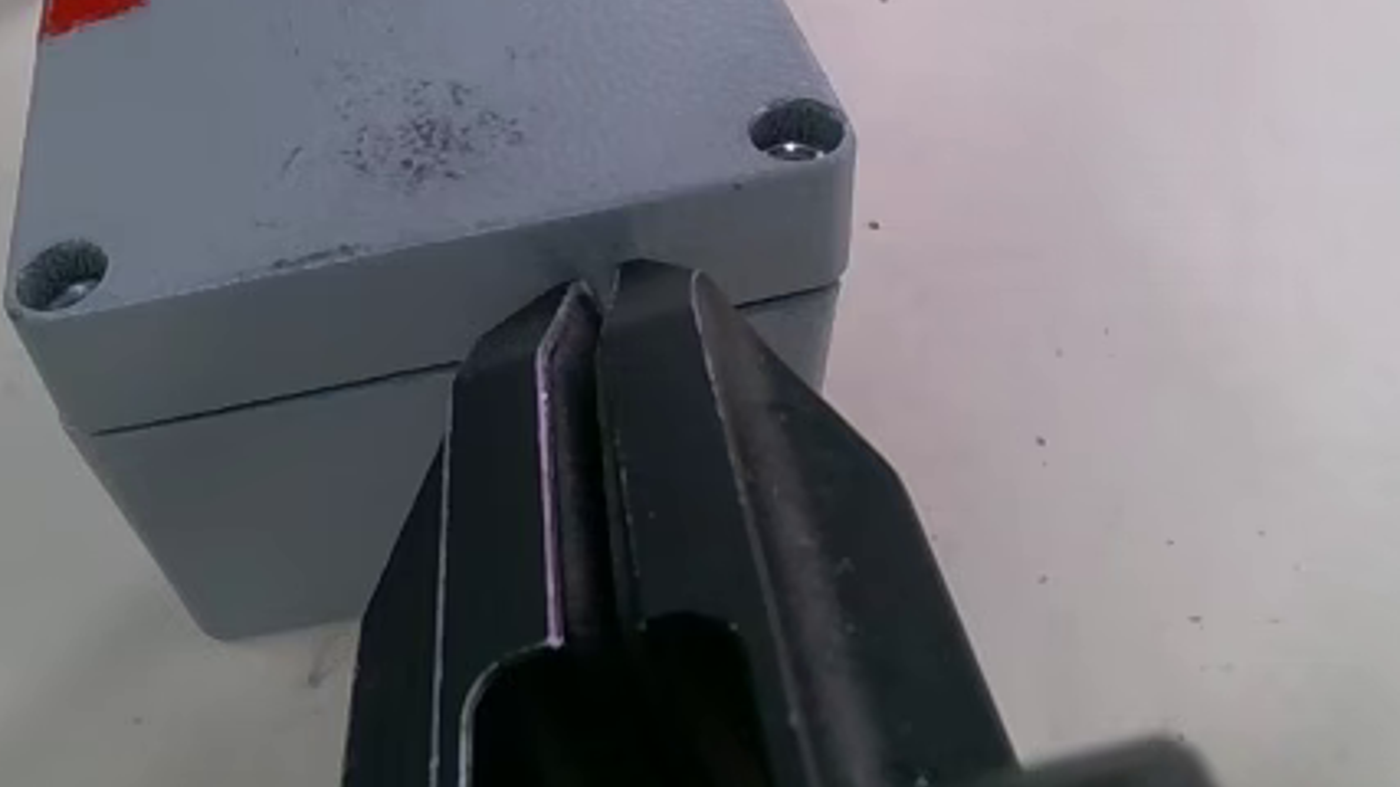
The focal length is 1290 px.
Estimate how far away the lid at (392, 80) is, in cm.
11.1
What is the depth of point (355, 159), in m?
0.105
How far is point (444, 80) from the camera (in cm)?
11.0
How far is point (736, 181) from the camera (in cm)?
10.0
